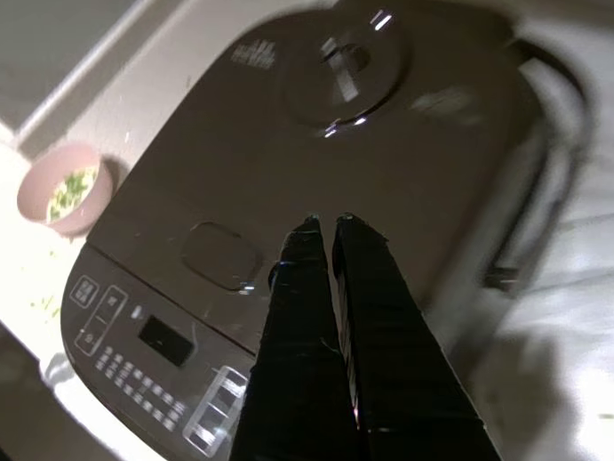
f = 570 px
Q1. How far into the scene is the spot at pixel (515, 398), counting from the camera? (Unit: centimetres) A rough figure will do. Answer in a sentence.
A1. From the lens, the spot at pixel (515, 398) is about 43 cm away.

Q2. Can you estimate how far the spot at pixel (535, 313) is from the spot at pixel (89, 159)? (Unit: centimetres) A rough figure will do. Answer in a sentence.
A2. Going straight from the spot at pixel (89, 159) to the spot at pixel (535, 313) covers 55 cm.

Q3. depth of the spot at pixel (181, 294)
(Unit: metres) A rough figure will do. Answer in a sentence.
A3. The spot at pixel (181, 294) has a depth from the camera of 0.35 m.

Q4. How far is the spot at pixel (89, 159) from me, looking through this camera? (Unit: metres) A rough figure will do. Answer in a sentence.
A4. In this image, the depth of the spot at pixel (89, 159) is roughly 0.72 m.

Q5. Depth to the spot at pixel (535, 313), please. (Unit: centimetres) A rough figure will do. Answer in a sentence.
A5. The estimated depth of the spot at pixel (535, 313) from the camera is 45 cm.

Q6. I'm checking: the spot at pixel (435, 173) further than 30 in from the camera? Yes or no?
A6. No.

